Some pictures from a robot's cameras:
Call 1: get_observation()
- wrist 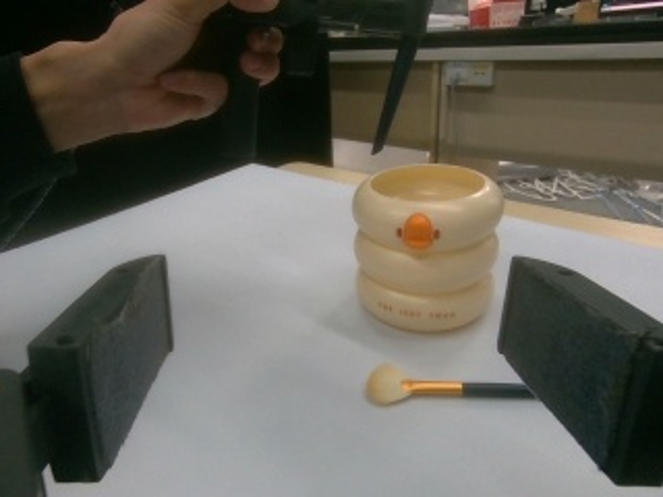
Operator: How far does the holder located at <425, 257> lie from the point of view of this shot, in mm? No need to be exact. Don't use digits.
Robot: two hundred ninety-six millimetres
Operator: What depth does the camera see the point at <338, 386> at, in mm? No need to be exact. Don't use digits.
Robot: two hundred eighty-five millimetres
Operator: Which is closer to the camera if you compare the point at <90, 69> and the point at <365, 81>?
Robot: the point at <90, 69>
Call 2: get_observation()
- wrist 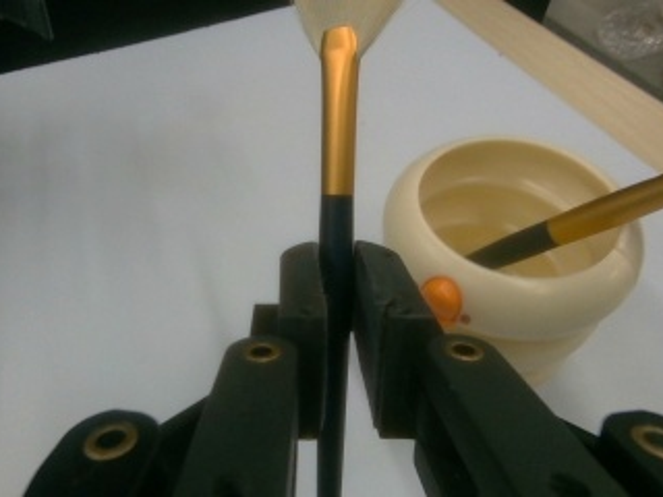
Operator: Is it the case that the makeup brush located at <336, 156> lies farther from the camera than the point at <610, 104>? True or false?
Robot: false
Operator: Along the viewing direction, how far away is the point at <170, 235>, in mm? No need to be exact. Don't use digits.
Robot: three hundred eleven millimetres
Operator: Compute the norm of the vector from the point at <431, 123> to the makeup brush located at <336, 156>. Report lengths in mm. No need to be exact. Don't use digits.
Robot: three hundred twenty-two millimetres
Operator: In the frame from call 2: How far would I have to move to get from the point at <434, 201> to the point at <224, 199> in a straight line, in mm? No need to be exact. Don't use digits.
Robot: one hundred sixty-five millimetres
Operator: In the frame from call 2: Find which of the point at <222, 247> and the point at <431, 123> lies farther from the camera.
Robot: the point at <431, 123>
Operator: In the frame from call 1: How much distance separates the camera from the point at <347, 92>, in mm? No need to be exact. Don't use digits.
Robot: two thousand three hundred fifty-six millimetres
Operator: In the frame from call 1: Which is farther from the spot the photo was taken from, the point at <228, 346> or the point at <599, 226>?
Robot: the point at <599, 226>
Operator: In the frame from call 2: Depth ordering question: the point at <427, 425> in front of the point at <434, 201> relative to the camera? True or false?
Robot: true
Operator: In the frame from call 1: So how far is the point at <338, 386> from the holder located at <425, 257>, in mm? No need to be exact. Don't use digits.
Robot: ninety-nine millimetres
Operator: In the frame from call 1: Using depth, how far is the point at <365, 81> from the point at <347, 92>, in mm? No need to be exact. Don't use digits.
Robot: one hundred thirty-seven millimetres
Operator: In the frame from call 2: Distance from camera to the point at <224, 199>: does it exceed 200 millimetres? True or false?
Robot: true
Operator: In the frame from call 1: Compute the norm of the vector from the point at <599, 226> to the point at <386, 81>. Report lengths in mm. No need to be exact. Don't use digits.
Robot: one thousand eight hundred twenty-three millimetres
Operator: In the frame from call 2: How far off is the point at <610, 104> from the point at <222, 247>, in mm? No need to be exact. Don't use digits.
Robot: three hundred seventy-eight millimetres
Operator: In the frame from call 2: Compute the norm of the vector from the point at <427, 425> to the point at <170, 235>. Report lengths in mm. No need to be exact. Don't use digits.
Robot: two hundred seventy-four millimetres
